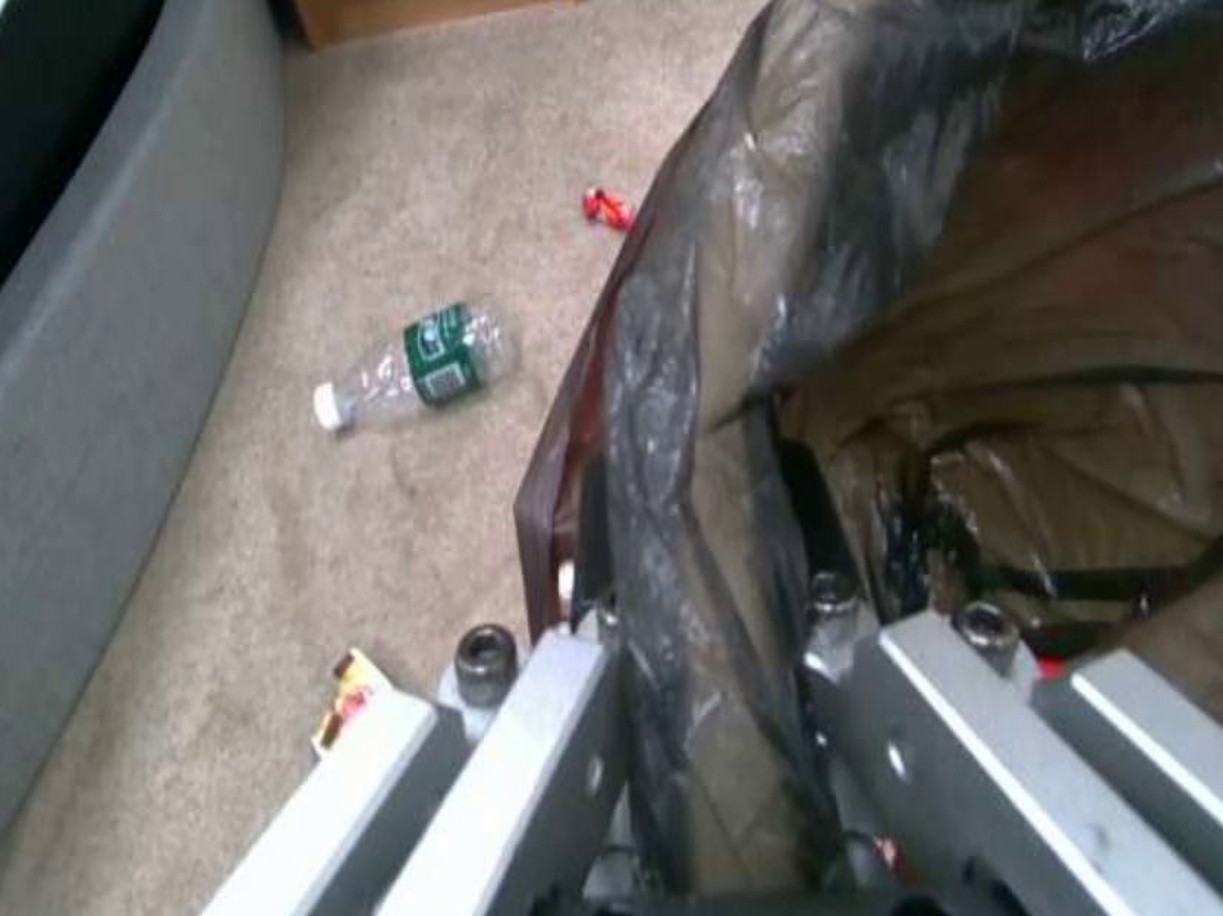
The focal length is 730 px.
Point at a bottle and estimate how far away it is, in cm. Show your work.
Position in the image: (456, 352)
Edge pixels: (317, 420), (505, 326)
Apparent size = √((505 - 317)² + (420 - 326)²) = 210 px
Physical size ≈ 19.1 cm
Distance from the camera = focal length · physical size / apparent size = 730 · 19.1 / 210 = 66.4 cm
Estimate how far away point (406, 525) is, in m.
0.658
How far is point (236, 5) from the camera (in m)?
0.823
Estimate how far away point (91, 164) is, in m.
0.603
